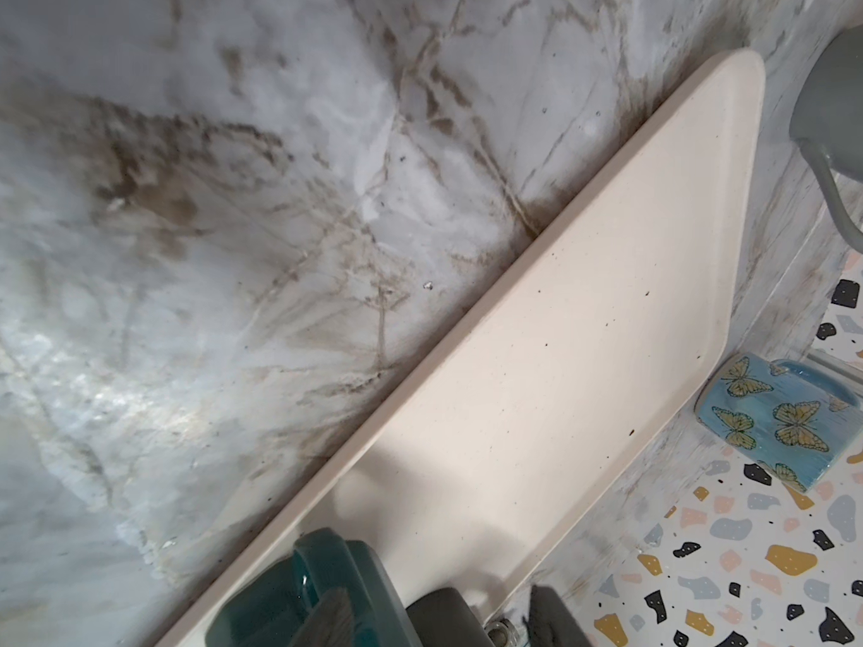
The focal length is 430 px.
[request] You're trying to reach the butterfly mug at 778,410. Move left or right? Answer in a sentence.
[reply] From the hand's current position, the butterfly mug at 778,410 is to the right.
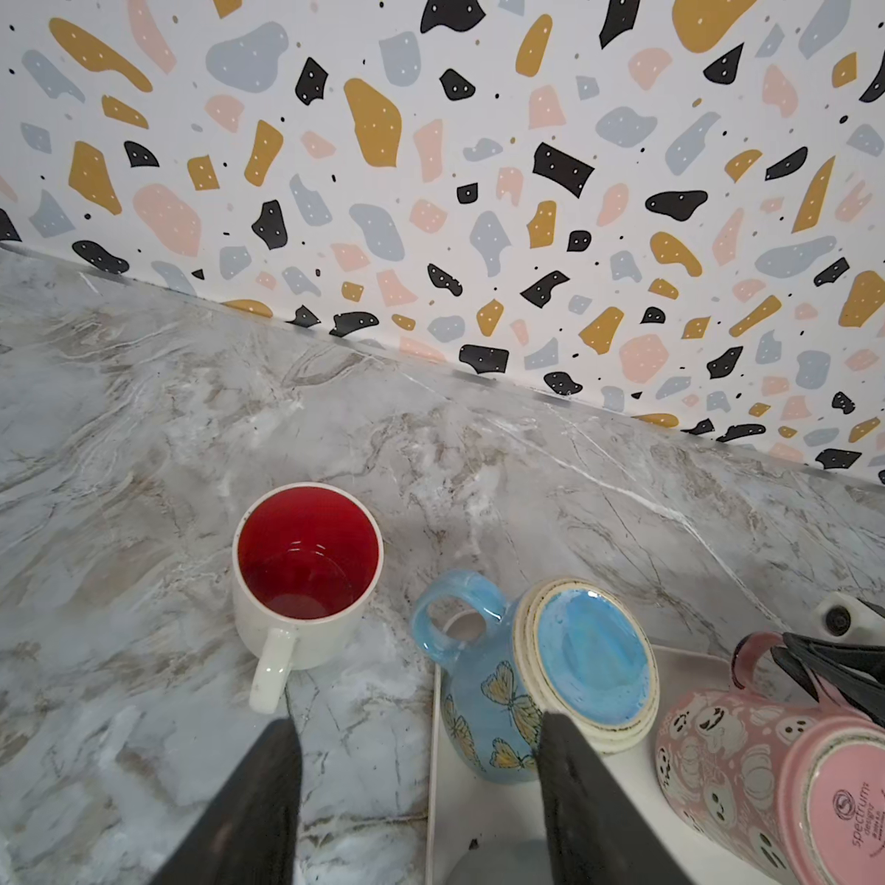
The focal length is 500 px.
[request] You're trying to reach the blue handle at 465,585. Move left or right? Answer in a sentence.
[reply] From the hand's current position, the blue handle at 465,585 is to the right.
